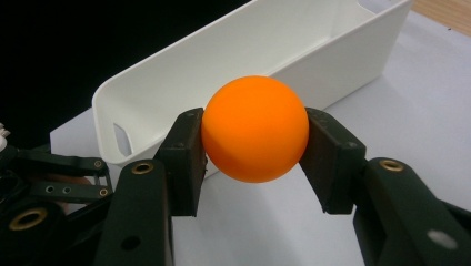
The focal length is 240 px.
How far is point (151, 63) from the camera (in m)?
0.23
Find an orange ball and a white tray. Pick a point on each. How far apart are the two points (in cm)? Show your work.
Orange ball: at (254, 129), depth ~ 8.5 cm
White tray: at (167, 96), depth ~ 26.5 cm
Gap across the image ~ 9.0 cm
Depth gap = 26.5 - 8.5 = 18.0 cm
Distance = sqrt(gap across the image**2 + depth gap**2) = sqrt(9.0**2 + 18.0**2) = 20.1 cm
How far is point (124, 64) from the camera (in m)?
0.98
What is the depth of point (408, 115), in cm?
23.3
